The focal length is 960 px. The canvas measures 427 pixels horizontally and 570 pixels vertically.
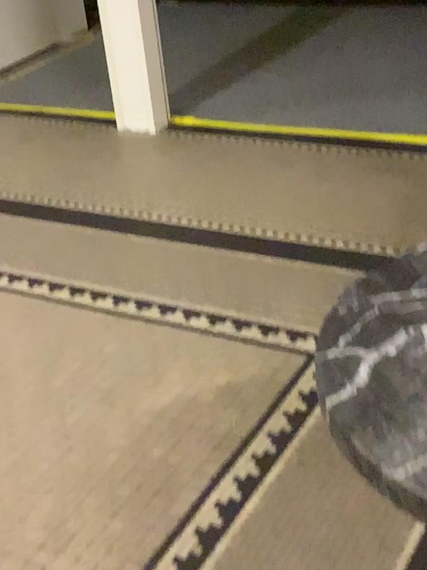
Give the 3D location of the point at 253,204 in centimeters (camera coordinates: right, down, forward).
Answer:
(14, -27, 321)

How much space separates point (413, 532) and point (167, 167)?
1.99 m

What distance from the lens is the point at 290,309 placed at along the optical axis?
260 cm

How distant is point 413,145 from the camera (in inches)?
136

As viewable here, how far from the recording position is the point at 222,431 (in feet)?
7.13

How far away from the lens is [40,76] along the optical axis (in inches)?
192

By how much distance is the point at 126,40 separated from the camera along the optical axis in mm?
3851

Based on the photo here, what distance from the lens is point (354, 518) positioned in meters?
1.89

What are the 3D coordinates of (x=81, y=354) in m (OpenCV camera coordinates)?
(-0.34, 0.18, 2.52)

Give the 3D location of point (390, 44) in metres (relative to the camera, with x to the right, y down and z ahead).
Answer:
(0.86, -1.16, 4.63)

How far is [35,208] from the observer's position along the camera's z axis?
3.35 m

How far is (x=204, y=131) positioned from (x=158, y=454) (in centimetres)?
198

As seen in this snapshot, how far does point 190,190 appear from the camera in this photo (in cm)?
336

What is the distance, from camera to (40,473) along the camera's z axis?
211 cm
